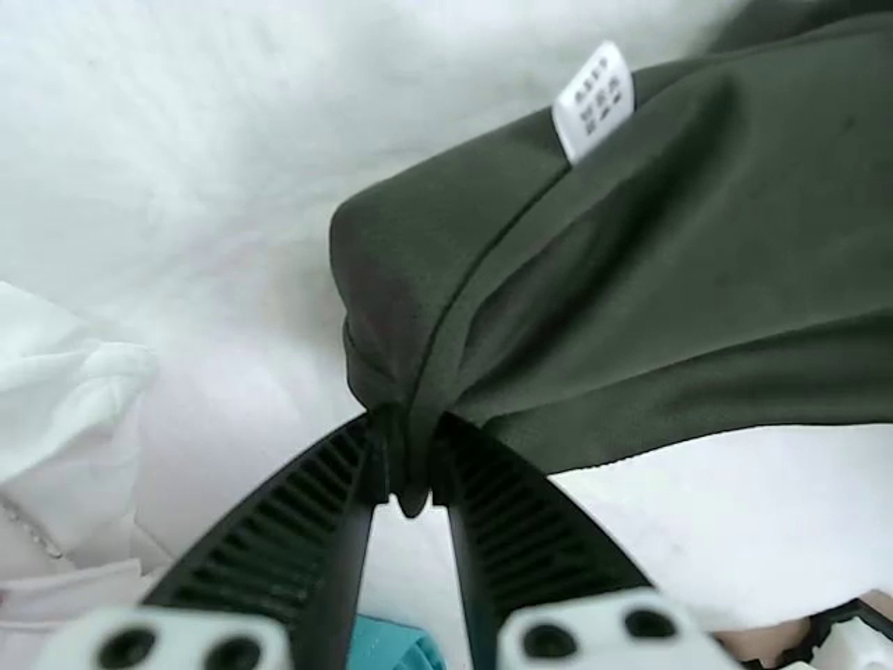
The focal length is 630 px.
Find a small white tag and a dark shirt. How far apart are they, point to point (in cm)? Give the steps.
Small white tag: at (593, 102), depth ≈ 13.3 cm
Dark shirt: at (670, 279), depth ≈ 15.4 cm
Difference in the image plane ≈ 4.3 cm
Depth difference = 15.4 - 13.3 = 2.1 cm
Straight-line distance = √(difference in the image plane² + depth difference²) = √(4.3² + 2.1²) = 4.8 cm
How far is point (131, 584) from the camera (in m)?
0.17
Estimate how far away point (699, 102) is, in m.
0.14
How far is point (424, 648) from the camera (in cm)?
22.8
